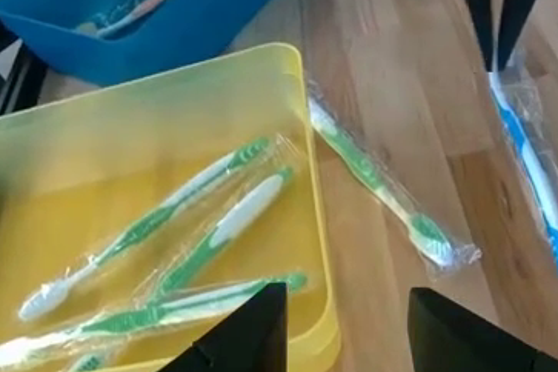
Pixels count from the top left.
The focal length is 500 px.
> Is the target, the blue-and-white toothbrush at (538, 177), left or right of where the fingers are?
Right
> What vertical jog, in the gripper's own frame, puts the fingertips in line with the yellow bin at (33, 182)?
1.4 in down
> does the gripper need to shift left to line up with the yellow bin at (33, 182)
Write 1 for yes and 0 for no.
1
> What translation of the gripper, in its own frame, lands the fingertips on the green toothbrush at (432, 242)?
2.1 in right, 1.4 in down and 5.4 in forward
